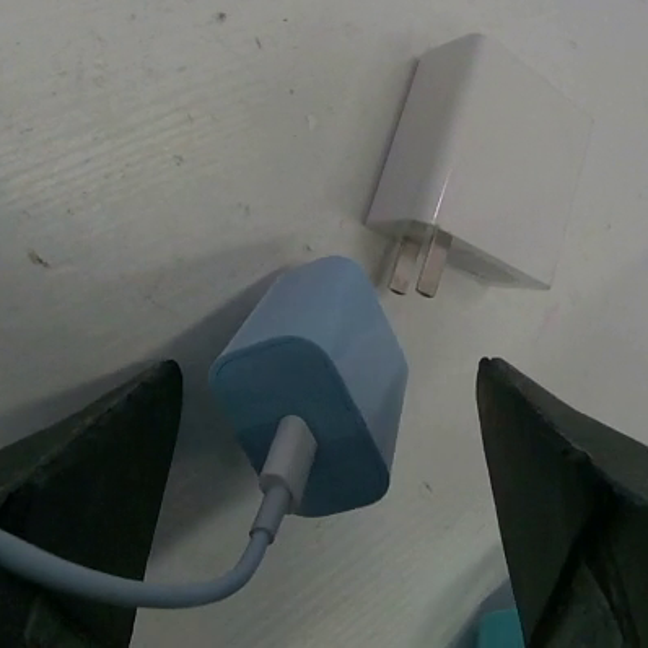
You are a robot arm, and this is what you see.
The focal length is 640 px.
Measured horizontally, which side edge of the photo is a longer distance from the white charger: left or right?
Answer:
left
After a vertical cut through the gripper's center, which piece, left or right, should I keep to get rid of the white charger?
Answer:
left
